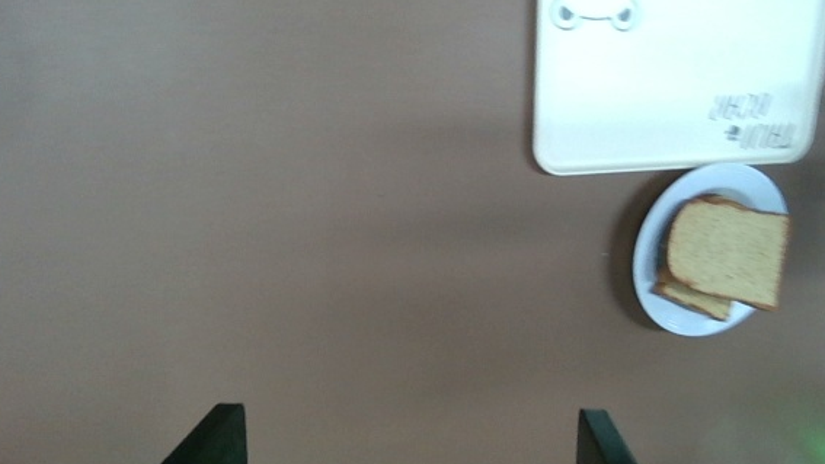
Depth estimate for the bread at x=726, y=248, please. (Unit: millimeters)
643
is the bread at x=726, y=248 over 200 millimetres wide
nope
How far is the cream bear tray at x=684, y=32 from where the picture was taken? (Unit: millimeters)
635
